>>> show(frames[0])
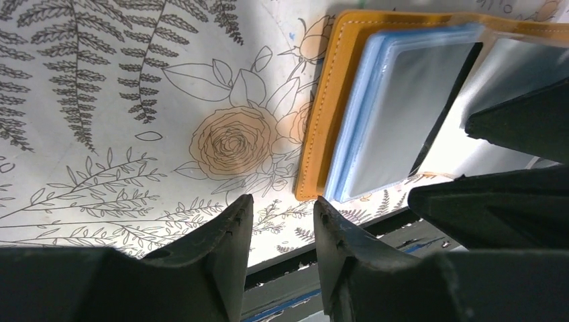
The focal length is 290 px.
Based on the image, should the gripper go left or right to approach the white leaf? left
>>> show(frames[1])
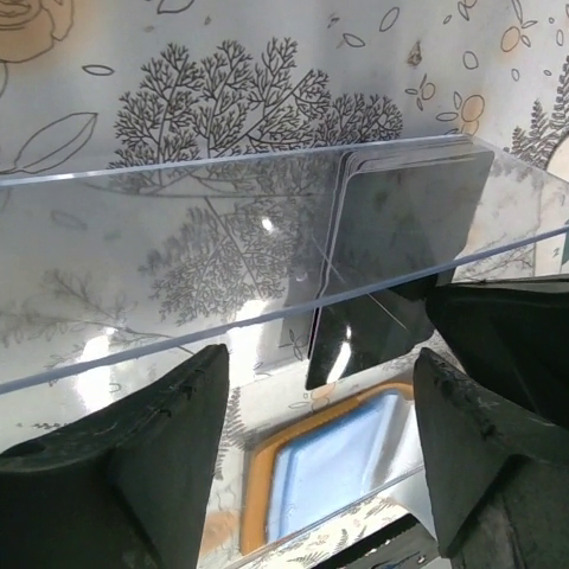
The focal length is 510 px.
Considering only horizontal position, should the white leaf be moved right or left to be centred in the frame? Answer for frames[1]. right
